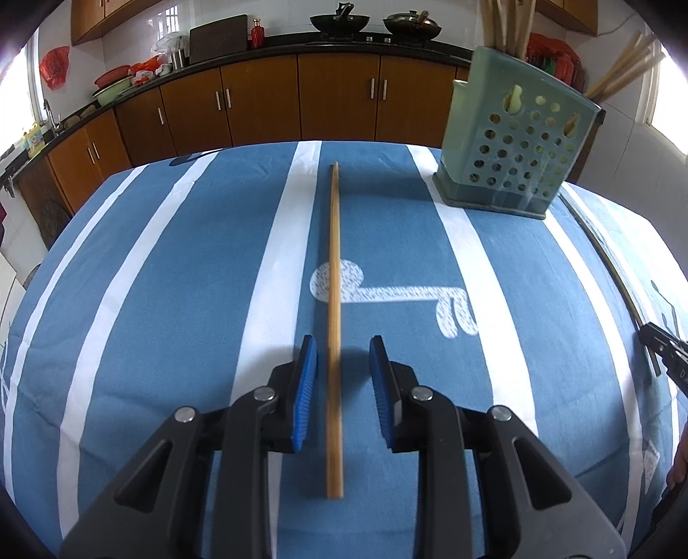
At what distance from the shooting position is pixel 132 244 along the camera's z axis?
17.9 centimetres

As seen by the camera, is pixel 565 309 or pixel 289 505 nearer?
pixel 289 505

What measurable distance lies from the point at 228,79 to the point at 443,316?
1.402 meters

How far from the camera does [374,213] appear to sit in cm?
20.3

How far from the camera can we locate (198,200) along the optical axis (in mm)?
215

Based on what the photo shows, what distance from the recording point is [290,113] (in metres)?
1.106

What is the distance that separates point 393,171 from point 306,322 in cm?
18.6

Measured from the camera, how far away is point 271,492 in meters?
0.085

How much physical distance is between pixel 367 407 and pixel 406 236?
4.84 inches

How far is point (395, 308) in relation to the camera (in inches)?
5.84

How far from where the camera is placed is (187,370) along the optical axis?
0.119 m

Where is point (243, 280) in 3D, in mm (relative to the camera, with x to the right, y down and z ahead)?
(-63, 0, 158)

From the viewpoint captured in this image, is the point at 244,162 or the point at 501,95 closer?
the point at 501,95

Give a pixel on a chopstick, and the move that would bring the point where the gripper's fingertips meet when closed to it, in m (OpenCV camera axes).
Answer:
(334, 301), offset (-0.005, -0.023, 0.018)

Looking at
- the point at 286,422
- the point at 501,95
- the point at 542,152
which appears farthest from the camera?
the point at 542,152

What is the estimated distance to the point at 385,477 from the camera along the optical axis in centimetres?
9.1

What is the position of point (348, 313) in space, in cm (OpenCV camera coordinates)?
(0.3, 1.8, 14.5)

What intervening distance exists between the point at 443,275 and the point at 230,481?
16.0 centimetres

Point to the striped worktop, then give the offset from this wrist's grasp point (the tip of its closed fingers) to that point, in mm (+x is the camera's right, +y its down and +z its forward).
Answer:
[172,301], offset (-110, -21, 15)
